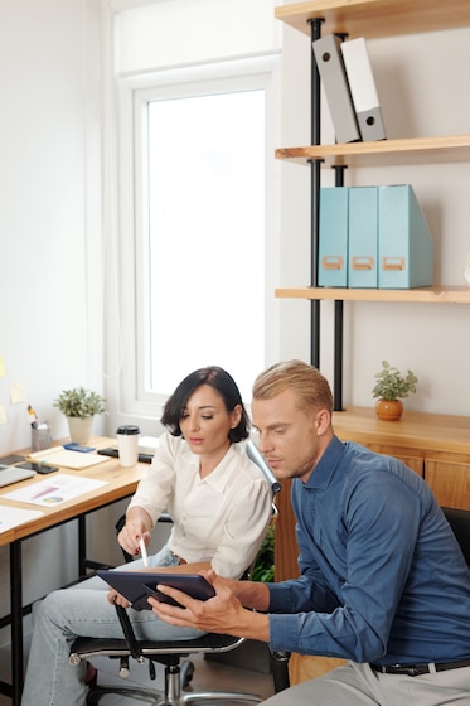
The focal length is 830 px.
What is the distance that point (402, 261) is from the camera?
2.59 m

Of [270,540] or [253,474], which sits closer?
[253,474]

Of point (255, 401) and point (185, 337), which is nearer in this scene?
point (255, 401)

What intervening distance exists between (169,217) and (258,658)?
180cm

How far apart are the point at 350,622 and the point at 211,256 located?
81.8 inches

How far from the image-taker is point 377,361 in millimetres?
2977

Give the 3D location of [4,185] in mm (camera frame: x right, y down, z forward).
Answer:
(-842, -610, 3044)

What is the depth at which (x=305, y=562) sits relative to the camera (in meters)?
1.99

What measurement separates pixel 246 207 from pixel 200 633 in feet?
5.73

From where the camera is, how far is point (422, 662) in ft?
5.74

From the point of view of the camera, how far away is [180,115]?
348 centimetres

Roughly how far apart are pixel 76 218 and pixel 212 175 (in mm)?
587

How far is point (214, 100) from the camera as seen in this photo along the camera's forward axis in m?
3.39

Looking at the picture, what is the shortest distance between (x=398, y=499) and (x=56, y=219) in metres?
2.11

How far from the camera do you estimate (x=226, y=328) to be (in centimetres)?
346

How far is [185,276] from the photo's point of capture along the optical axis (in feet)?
11.6

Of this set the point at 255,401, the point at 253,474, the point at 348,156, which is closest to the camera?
the point at 255,401

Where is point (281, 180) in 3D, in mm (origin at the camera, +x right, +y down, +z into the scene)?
(172, -634, 3085)

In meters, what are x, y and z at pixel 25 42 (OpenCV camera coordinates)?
(-0.78, -1.16, 3.11)

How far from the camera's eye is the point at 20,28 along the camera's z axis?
10.1 ft

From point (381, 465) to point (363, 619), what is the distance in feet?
1.04

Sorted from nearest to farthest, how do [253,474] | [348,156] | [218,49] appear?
[253,474] → [348,156] → [218,49]

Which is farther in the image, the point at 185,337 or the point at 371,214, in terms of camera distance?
the point at 185,337
